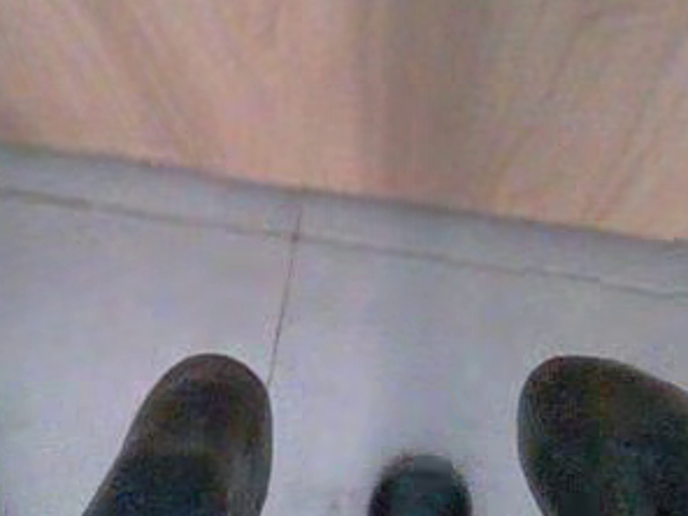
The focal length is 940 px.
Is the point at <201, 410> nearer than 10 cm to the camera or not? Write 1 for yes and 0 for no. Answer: 1
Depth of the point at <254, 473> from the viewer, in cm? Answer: Approximately 8.5 cm.
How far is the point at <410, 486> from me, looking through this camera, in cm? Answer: Approximately 63.5 cm.
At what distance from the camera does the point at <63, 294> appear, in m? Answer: Approximately 0.682 m.
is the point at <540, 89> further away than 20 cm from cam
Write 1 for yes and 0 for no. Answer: 1
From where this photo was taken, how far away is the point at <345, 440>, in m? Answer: Approximately 0.668 m.
